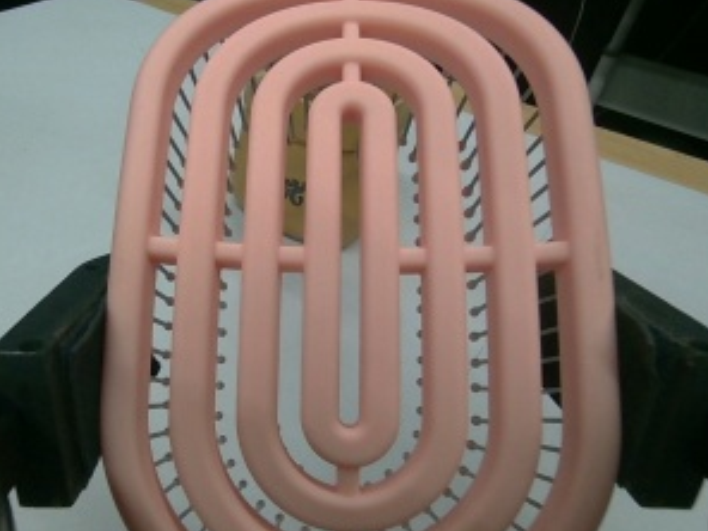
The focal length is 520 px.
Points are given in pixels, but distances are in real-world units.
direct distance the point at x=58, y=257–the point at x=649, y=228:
12.6 inches
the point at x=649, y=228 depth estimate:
12.5 inches
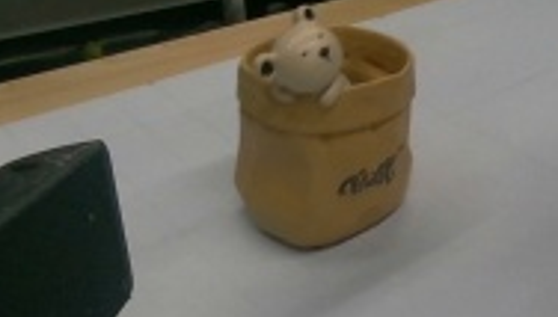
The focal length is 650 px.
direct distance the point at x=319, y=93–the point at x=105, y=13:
64.6 inches
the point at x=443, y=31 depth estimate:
20.2 inches
